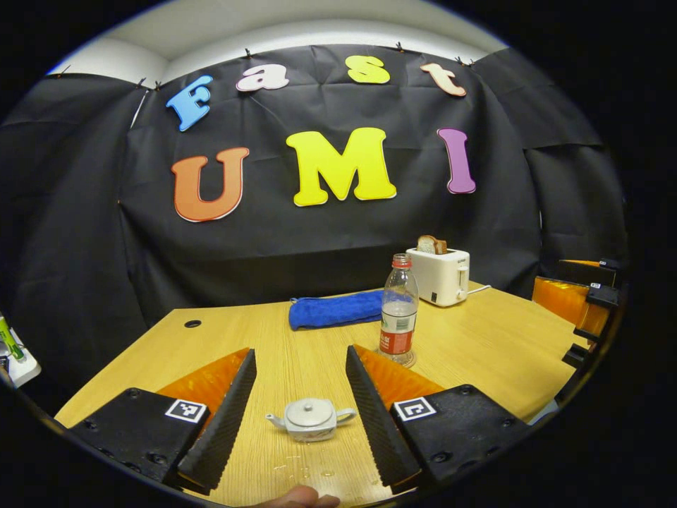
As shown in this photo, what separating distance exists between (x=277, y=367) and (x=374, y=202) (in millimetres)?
617

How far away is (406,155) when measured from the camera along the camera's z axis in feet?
2.378

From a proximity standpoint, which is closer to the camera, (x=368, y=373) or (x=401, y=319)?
(x=368, y=373)

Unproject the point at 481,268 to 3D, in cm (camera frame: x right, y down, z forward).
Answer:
(56.3, 5.9, 75.3)

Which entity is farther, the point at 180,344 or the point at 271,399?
the point at 180,344

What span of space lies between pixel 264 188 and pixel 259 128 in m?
0.287

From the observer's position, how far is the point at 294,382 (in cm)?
31.6

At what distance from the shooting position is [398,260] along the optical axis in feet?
1.068

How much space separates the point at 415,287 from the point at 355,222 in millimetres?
445

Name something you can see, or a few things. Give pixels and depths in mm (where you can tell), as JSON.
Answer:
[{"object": "folded blue towel", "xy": [336, 309], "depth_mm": 585}, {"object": "round transparent coaster", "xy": [401, 360]}, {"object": "teapot", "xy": [311, 418], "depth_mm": 170}, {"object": "wooden table", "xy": [489, 345]}, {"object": "water bottle", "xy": [398, 309]}, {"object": "white toaster", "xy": [441, 274], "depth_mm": 553}]

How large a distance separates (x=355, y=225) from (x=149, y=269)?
795 millimetres

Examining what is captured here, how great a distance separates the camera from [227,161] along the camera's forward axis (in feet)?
2.220

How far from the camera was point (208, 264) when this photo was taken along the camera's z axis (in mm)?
671

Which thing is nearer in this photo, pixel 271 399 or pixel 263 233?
pixel 271 399

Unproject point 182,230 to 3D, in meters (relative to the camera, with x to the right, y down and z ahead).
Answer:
(-0.541, -0.099, 0.648)

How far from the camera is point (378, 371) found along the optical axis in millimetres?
110

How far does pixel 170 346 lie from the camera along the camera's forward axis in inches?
15.21

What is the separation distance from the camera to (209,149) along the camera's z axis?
66.7 centimetres
